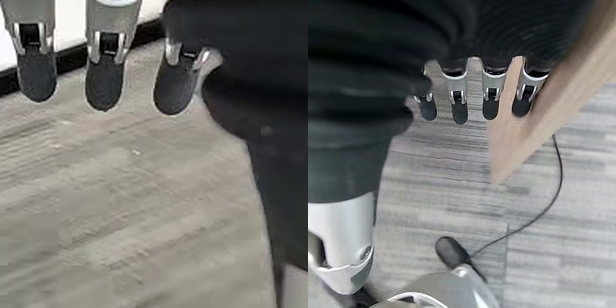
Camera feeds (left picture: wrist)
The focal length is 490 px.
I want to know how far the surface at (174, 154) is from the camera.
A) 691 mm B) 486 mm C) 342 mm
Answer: A
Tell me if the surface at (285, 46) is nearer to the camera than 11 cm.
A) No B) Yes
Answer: B
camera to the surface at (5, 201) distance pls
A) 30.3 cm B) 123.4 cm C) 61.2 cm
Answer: C
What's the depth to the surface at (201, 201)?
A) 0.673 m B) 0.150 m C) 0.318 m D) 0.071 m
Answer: A
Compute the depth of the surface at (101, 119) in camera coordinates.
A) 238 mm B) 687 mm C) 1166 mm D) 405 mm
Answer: B
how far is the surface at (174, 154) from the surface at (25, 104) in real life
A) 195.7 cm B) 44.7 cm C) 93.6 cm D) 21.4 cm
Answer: D
